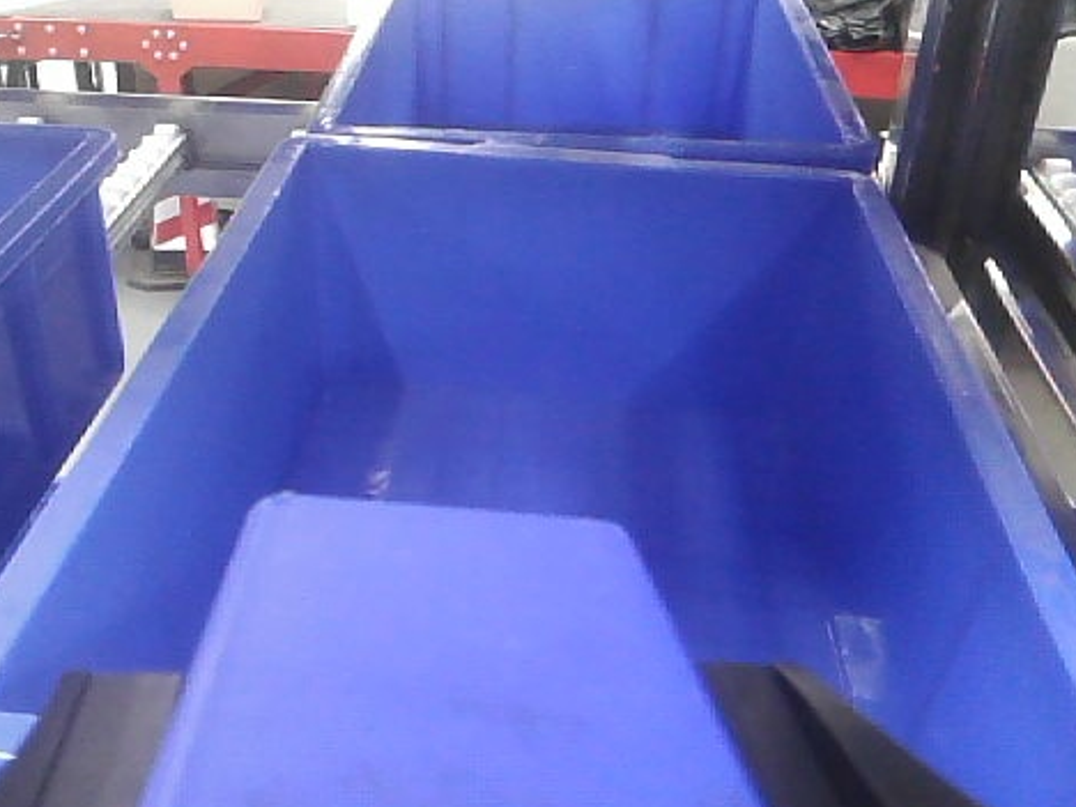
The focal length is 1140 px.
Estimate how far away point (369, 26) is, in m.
0.891
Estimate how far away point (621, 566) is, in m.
0.099
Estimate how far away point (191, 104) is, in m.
1.203
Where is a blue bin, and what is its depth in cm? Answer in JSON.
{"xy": [677, 54], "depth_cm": 108.0}
